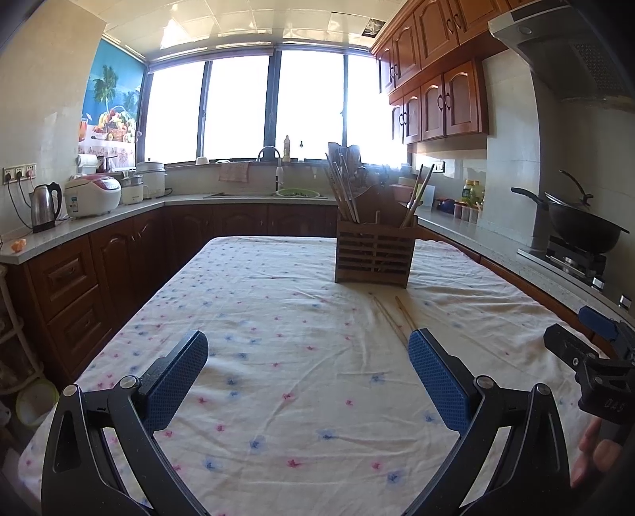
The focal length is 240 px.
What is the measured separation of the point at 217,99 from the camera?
1.836 m

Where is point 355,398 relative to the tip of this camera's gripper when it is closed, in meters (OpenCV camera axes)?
(0.047, 0.094, 0.070)

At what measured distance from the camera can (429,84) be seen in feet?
3.647

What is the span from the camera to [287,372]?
23.2 centimetres

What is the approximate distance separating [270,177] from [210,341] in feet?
5.927

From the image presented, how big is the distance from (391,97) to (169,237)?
2.043 meters

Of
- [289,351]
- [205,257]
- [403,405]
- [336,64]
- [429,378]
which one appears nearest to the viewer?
[429,378]

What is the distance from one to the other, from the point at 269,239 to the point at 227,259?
0.192 m

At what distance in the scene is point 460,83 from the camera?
0.843 metres

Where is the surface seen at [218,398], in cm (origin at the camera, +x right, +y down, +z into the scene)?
(-8.1, 12.8, 19.1)

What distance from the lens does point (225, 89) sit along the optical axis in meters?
1.809

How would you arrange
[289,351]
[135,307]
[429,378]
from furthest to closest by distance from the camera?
[135,307], [289,351], [429,378]

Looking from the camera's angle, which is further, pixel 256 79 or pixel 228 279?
pixel 256 79

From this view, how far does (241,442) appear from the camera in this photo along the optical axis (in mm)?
150

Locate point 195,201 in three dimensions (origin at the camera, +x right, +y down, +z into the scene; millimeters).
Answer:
(-699, -372, 1412)

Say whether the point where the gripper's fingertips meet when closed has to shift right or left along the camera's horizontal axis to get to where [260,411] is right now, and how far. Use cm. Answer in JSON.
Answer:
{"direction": "left", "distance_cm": 3.9}

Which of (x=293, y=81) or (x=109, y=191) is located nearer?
(x=109, y=191)

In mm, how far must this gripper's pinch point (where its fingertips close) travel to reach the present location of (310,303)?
246

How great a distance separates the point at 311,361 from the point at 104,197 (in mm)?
1249

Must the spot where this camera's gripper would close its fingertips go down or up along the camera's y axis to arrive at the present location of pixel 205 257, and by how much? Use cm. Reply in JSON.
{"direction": "up", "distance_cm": 4.2}

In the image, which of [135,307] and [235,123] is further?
[235,123]

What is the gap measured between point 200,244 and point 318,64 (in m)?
1.940

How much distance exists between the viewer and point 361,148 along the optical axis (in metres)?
2.048

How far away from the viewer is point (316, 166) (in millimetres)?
1905

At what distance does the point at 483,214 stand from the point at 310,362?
1131 mm

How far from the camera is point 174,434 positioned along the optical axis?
143 millimetres

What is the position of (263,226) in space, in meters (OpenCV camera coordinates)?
(-0.259, -0.213, 1.493)
